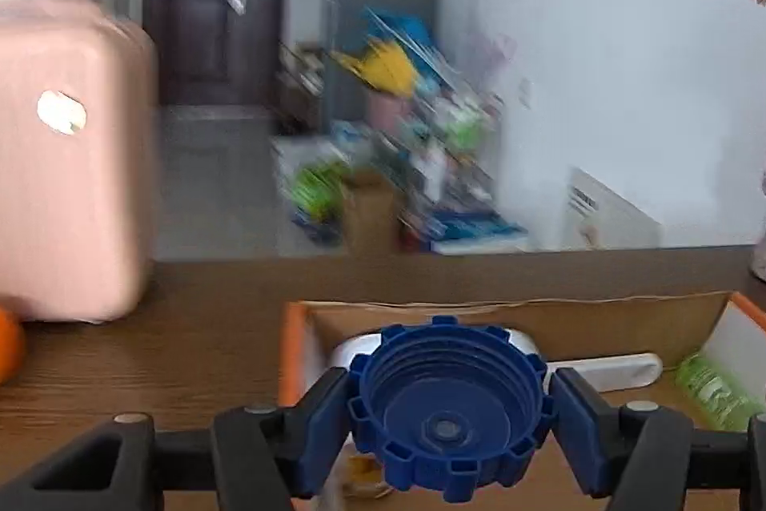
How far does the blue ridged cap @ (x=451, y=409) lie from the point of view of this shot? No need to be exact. 14 centimetres
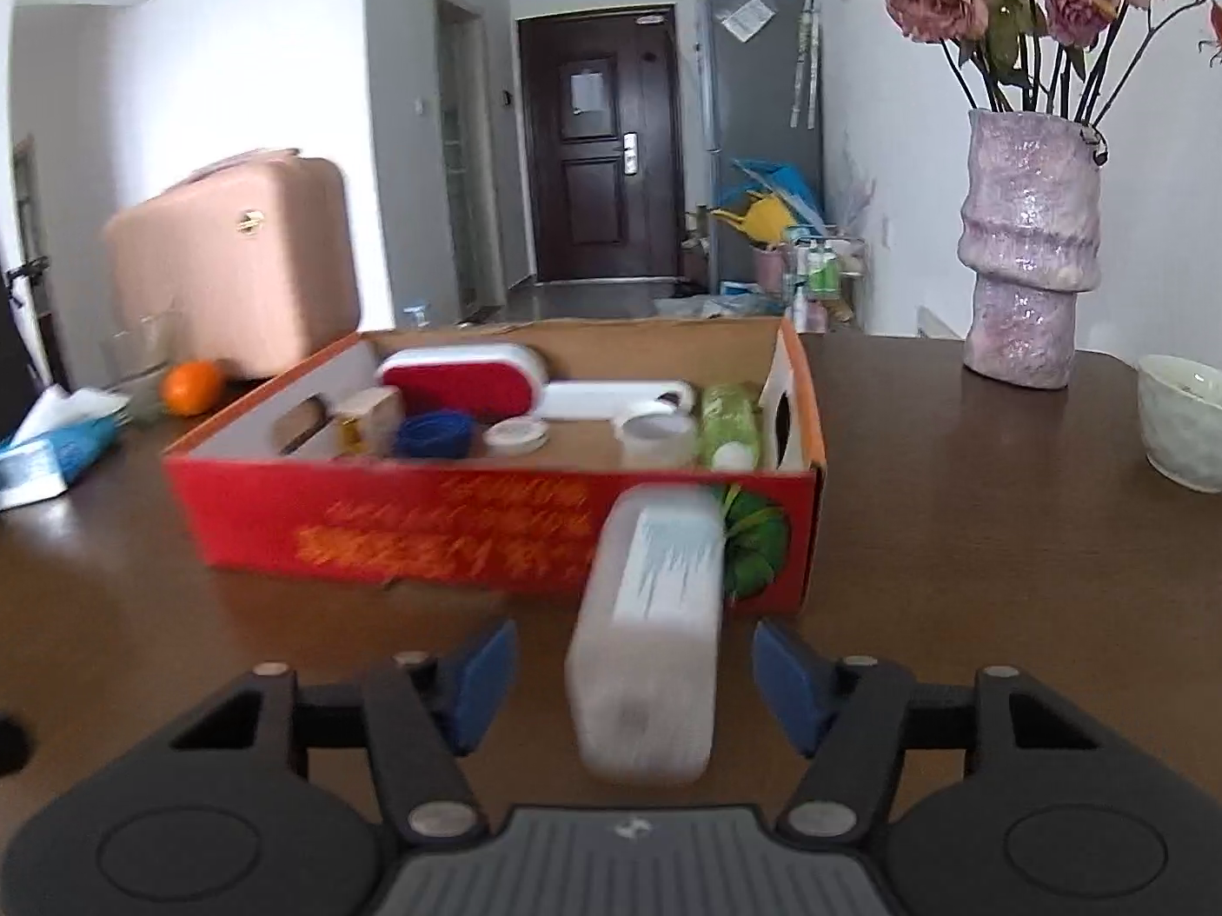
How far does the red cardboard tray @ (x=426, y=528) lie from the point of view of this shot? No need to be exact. 26 centimetres
